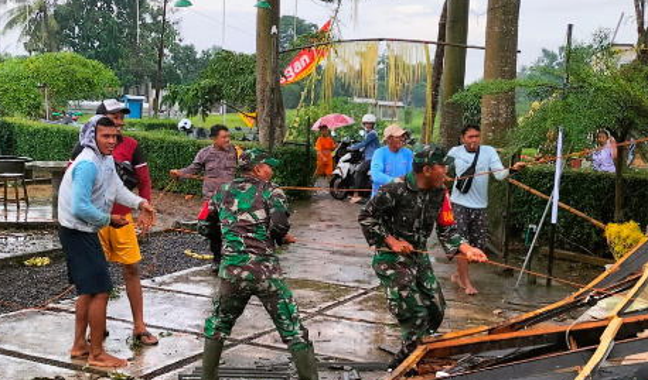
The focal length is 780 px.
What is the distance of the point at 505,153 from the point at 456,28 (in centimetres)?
425

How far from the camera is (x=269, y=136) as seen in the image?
50.0 ft

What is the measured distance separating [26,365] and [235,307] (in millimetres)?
1736

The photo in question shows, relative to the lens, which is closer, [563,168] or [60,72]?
[563,168]

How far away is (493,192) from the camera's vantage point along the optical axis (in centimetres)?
1109

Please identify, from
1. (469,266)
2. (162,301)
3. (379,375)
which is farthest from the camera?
(469,266)

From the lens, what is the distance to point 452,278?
896 centimetres

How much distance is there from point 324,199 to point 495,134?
625 centimetres

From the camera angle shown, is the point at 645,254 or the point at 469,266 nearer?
the point at 645,254

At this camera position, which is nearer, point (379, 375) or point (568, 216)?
point (379, 375)

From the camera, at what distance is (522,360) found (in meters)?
3.66

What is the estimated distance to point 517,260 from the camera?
34.2 ft

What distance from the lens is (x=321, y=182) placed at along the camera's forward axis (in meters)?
20.6

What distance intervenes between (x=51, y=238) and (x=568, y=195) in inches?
287

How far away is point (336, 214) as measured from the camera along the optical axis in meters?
14.9

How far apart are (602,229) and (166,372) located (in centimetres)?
681

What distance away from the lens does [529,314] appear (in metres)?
3.99

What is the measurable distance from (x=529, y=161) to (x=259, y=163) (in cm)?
475

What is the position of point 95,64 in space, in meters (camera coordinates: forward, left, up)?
(15.66, 4.60, 2.53)

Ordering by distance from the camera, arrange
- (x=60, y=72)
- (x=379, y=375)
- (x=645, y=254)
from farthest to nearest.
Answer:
(x=60, y=72)
(x=379, y=375)
(x=645, y=254)

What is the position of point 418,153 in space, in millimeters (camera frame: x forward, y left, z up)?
(5468, -655, 256)

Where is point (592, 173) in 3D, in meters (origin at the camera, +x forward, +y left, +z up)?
(10.66, -3.63, 0.23)

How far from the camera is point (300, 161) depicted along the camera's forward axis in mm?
16083
